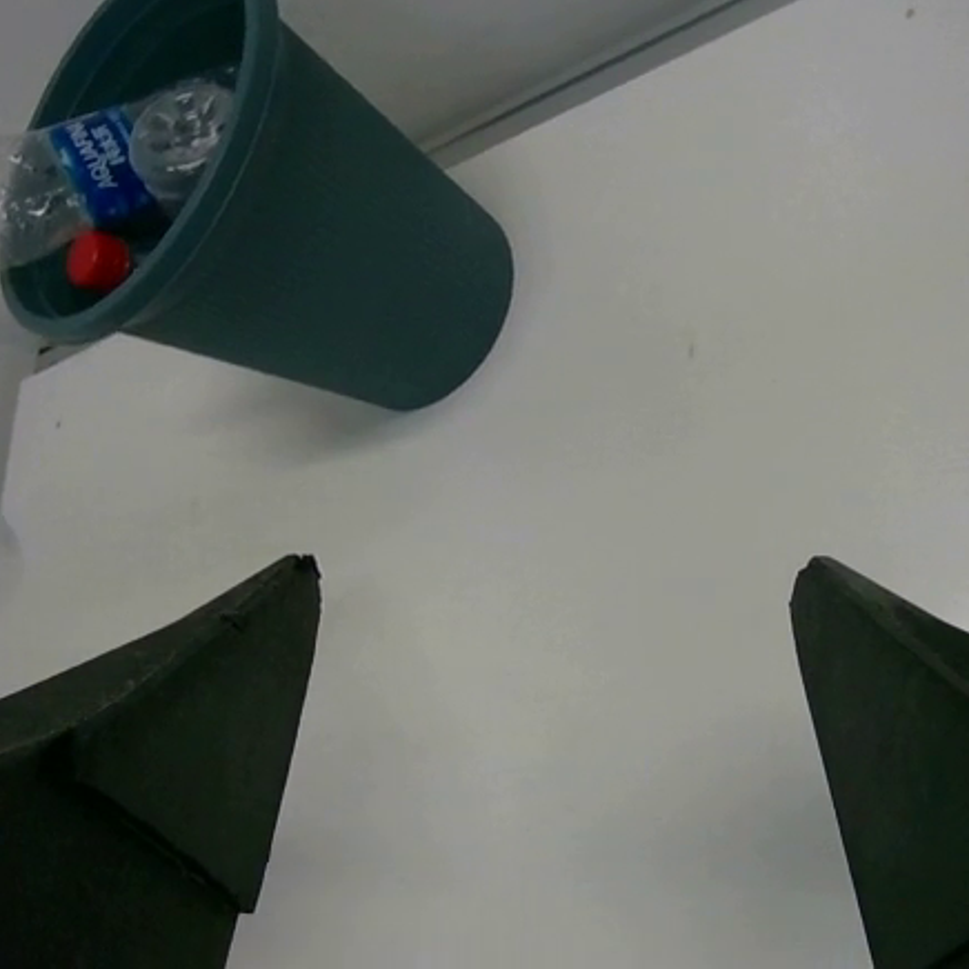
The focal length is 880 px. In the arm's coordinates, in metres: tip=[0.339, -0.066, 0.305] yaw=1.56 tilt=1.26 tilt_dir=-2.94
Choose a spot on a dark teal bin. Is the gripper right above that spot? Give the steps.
Dark teal bin: pixel (345, 270)
Where the gripper would land: (946, 684)
Offset right in the image ≈ -0.252 m
Offset up in the image ≈ 0.228 m
Image right, in the arm's axes = (cos(yaw), sin(yaw)) = (cos(1.56), sin(1.56)) = (0.011, 1.000)
Image up, in the arm's axes = (-sin(yaw), cos(yaw)) = (-1.000, 0.011)
Move = offset right * image right + offset up * image up = -0.252 * (0.011, 1.000) + 0.228 * (-1.000, 0.011) = (-0.231, -0.249) m
Goal = tip + move = (0.339, -0.066) + (-0.231, -0.249) = (0.108, -0.315) m
Distance to move = sqrt((-0.231)^2 + (-0.249)^2) = 0.340 m
Lined up (within 0.02 m)? 0.340 >= 0.02, so no
